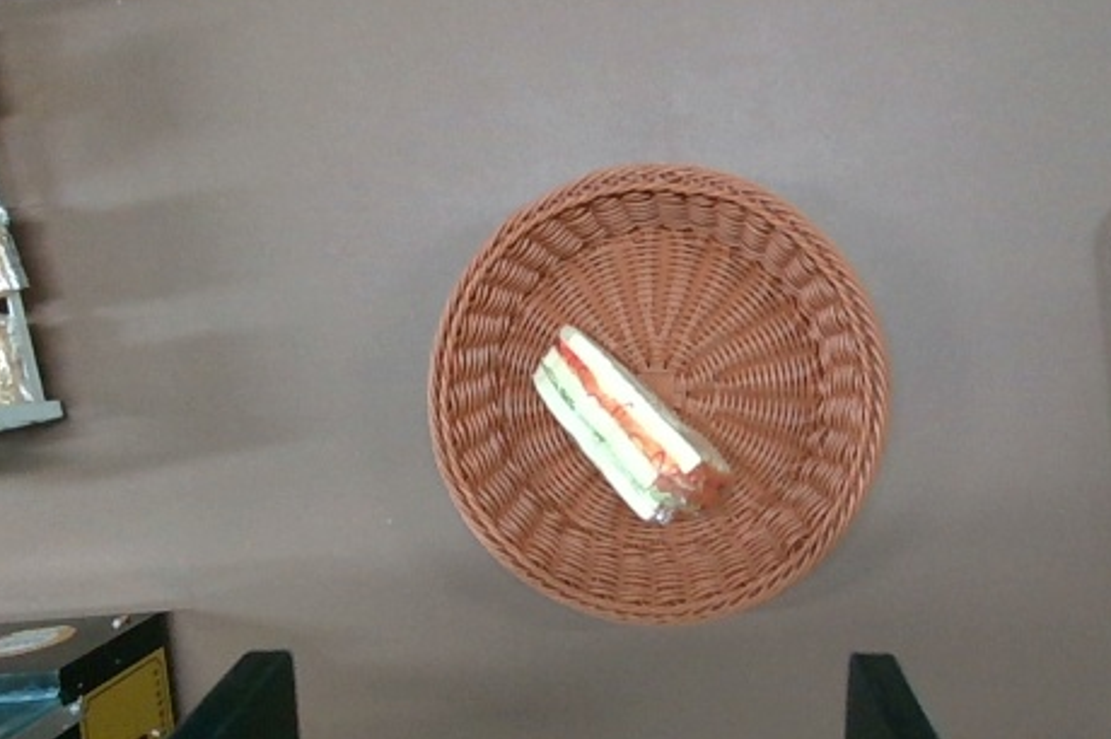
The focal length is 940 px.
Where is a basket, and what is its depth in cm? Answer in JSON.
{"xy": [687, 269], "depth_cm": 63.2}
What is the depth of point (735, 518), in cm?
63.7
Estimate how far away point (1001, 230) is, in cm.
63.5
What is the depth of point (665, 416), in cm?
55.3
